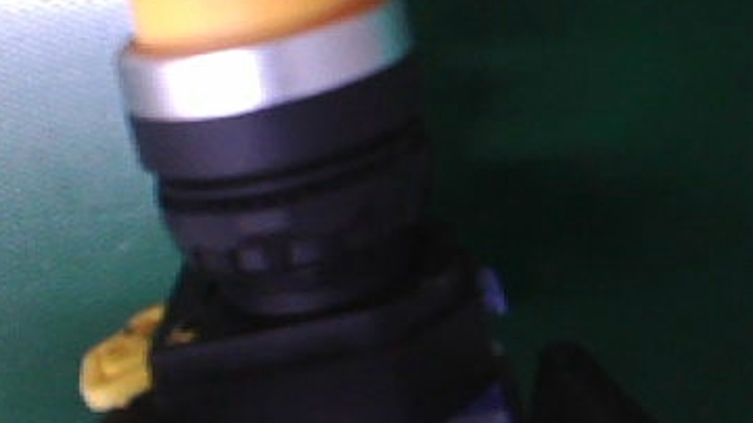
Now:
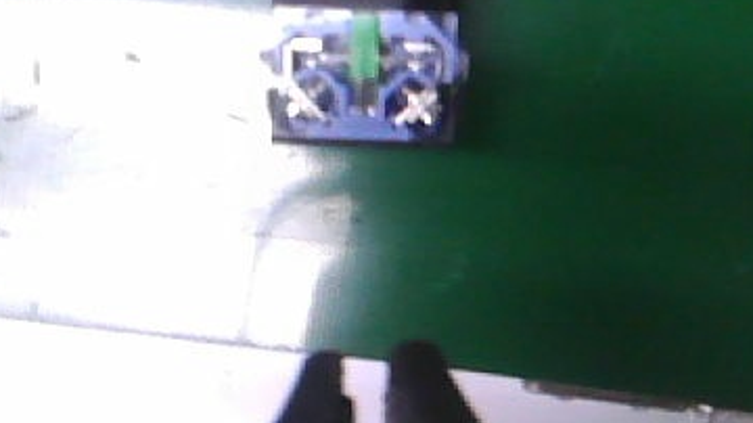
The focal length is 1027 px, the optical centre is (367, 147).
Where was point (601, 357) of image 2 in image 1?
out of view
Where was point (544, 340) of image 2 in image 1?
out of view
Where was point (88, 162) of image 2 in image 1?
out of view
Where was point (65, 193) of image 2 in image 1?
out of view
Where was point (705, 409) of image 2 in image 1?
out of view
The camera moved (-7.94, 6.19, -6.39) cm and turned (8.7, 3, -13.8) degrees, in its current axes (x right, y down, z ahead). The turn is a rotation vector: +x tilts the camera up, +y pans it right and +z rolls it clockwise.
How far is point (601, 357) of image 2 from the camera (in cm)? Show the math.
Same point in image 1: out of view, so can't triangulate
Depth by eye ≈ 20.7 cm
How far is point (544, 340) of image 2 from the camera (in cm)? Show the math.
Same point in image 1: out of view, so can't triangulate
Depth by eye ≈ 20.8 cm
